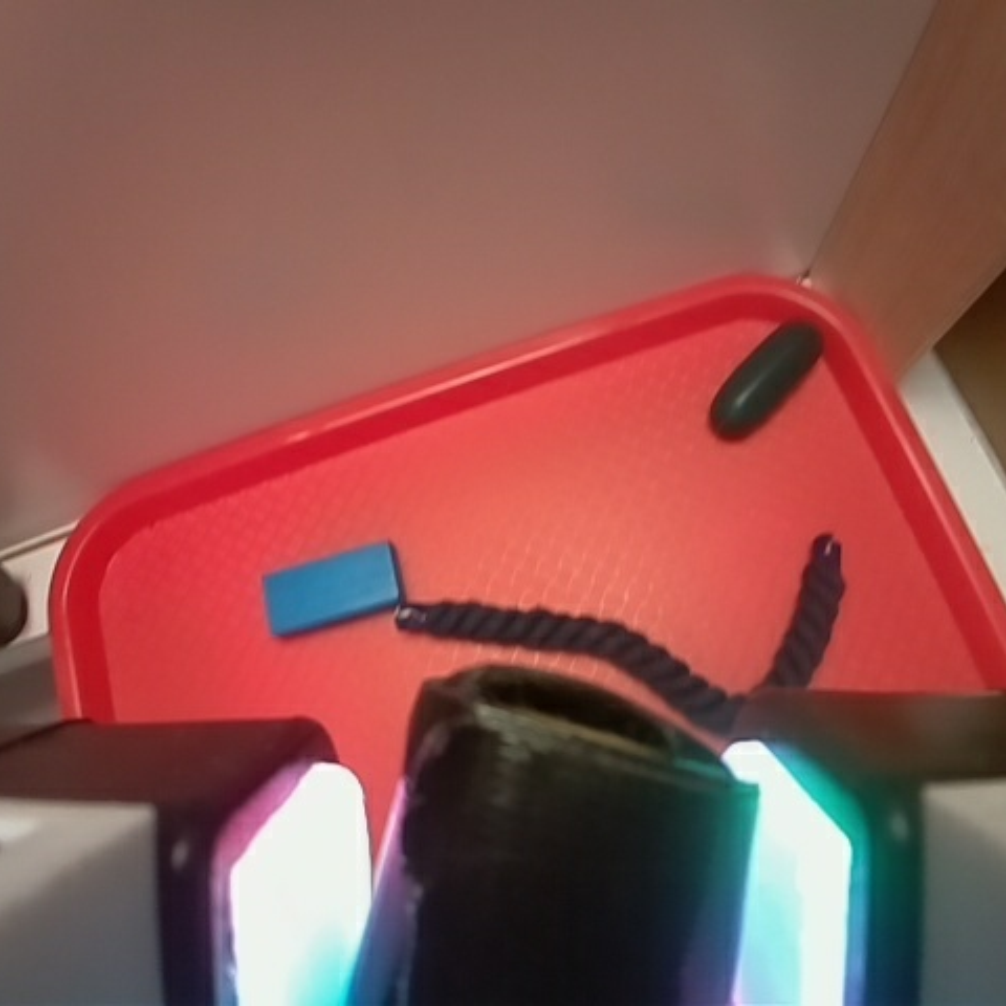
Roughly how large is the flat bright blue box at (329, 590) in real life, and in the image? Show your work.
Actual size ~ 6.5 cm
Edge pixels: (264, 606), (398, 574)
Size in the image = sqrt((398 - 264)**2 + (606 - 574)**2) = 138 px
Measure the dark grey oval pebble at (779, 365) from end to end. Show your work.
Actual size ~ 7.0 cm
Edge pixels: (714, 431), (816, 329)
Size in the image = sqrt((816 - 714)**2 + (431 - 329)**2) = 144 px
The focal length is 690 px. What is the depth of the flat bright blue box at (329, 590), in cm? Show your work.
Depth = focal length * actual size / size in the image = 690 * 6.5 / 138 = 32.5 cm
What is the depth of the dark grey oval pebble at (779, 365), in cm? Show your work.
Depth = focal length * actual size / size in the image = 690 * 7.0 / 144 = 33.5 cm
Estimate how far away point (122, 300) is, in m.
0.245
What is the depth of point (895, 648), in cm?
30.0
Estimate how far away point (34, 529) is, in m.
0.356
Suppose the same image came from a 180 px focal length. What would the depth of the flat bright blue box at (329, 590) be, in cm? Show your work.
Depth = focal length * actual size / size in the image = 180 * 6.5 / 138 = 8.5 cm
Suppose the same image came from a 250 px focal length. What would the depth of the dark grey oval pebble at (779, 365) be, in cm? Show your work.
Depth = focal length * actual size / size in the image = 250 * 7.0 / 144 = 12.2 cm
